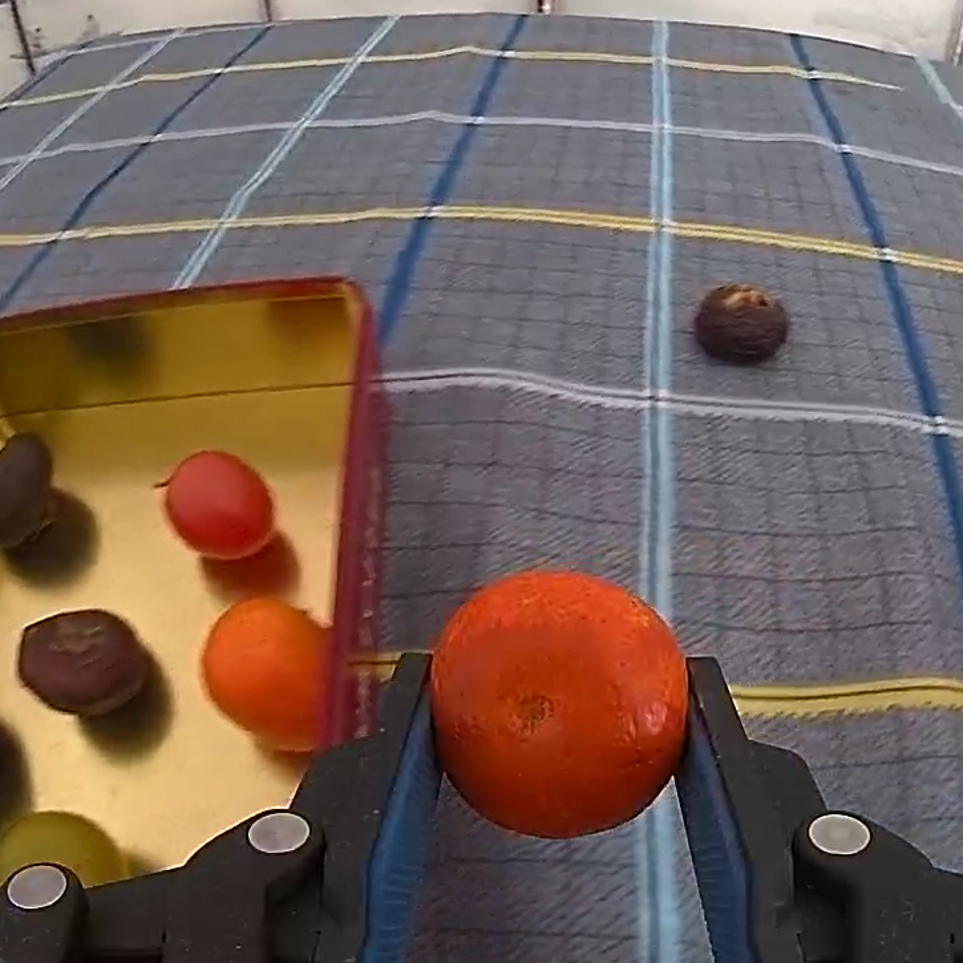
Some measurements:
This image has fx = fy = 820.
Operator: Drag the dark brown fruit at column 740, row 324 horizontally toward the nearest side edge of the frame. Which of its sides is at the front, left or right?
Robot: right
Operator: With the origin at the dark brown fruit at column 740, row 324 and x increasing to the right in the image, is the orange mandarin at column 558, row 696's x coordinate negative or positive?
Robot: negative
